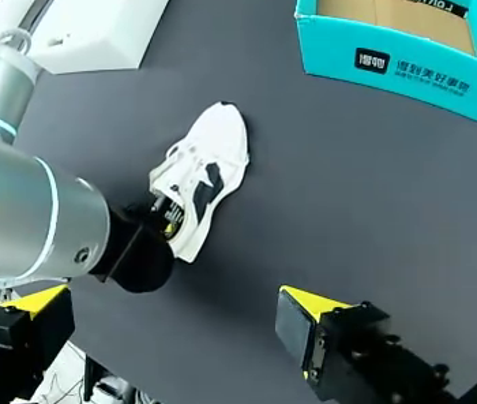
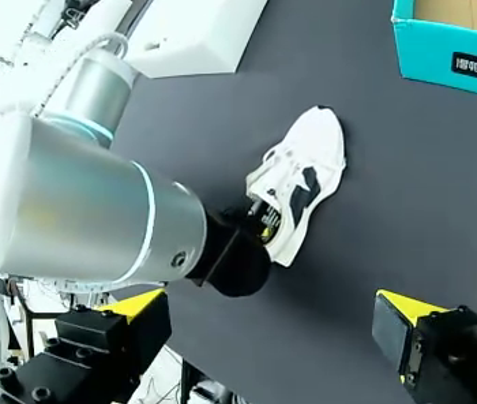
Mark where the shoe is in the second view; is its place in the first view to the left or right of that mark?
left
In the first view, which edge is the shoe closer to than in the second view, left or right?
left
